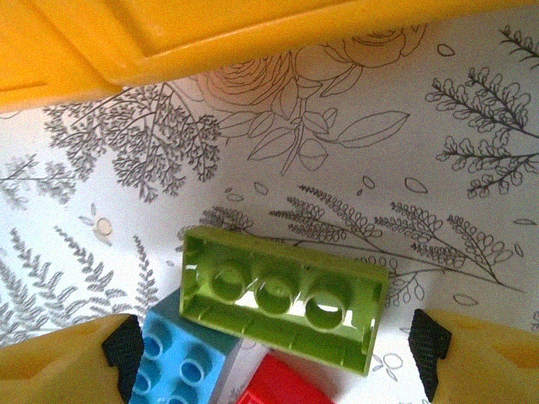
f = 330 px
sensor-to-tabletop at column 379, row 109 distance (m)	0.095
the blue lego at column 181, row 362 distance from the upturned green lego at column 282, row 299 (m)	0.039
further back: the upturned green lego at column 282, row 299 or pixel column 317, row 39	upturned green lego at column 282, row 299
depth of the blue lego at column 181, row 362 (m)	0.107
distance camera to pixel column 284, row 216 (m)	0.109
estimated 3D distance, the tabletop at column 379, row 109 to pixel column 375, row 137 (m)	0.008
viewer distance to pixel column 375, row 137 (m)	0.096
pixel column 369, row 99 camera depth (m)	0.095
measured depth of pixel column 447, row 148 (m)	0.091
